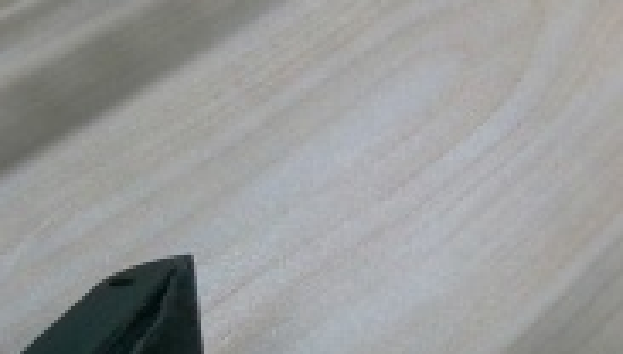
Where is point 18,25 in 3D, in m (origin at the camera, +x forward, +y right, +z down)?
(0.143, -0.051, -0.026)

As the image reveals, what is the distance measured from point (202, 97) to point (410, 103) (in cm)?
3.7

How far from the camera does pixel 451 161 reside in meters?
0.132

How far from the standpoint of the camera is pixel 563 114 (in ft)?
0.454

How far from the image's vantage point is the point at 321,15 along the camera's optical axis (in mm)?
148

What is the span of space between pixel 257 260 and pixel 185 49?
0.044 meters

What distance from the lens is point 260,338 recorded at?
113 millimetres

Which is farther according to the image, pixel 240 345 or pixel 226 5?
pixel 226 5

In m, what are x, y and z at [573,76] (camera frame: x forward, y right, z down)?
(0.143, 0.052, -0.020)

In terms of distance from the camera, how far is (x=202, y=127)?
133mm

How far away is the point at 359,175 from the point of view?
0.424ft

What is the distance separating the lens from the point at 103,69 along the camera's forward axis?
0.455 ft

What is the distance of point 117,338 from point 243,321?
0.041 metres

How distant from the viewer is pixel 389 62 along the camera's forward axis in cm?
14.3

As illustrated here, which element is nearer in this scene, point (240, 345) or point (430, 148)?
point (240, 345)

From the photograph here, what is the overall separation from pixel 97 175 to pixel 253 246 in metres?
0.028

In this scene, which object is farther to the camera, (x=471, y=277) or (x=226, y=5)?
(x=226, y=5)

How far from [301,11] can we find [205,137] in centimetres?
3.4

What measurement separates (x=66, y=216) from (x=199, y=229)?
2.1cm

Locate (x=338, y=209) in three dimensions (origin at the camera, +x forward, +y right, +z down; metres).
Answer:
(0.126, 0.005, 0.006)

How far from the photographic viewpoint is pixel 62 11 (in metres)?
0.145
